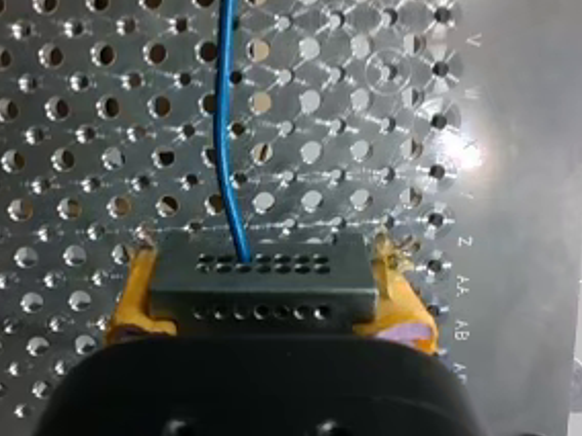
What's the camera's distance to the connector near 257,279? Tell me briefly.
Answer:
About 11.7 centimetres from the camera.
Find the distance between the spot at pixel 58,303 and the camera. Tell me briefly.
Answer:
26.0 centimetres or so.
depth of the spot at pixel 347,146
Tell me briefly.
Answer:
25.4 centimetres or so.
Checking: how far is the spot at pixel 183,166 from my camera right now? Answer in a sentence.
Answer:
The depth is 25.3 centimetres.
